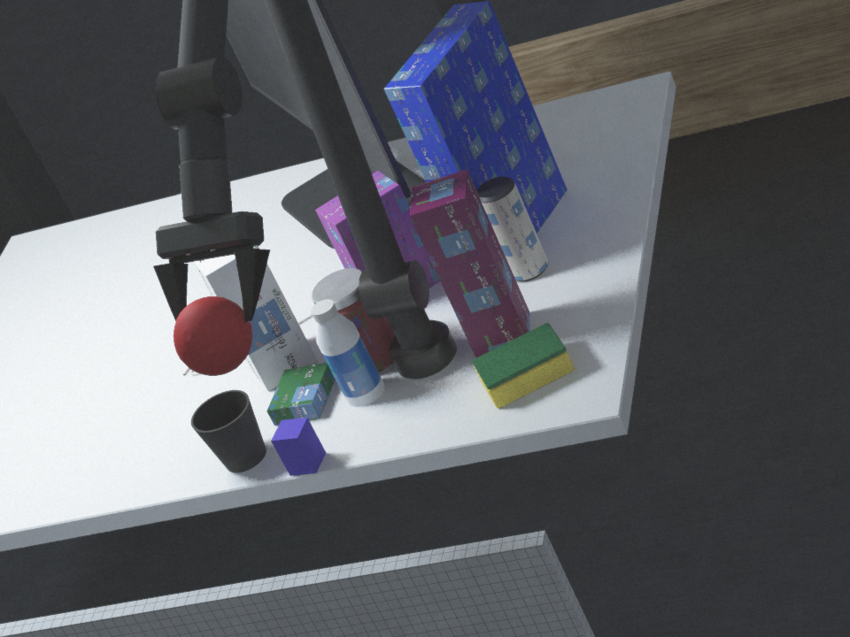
real distance the can near (513, 227) to the spot at pixel (472, 491) (m):
0.9
lens-to-box near (469, 261) distance (m):
2.4
depth reading for the block near (298, 446) (m):
2.4
closest to lens, the spot at pixel (280, 122) or the spot at pixel (617, 633):
spot at pixel (617, 633)
the can near (513, 227) camera distance (m):
2.6
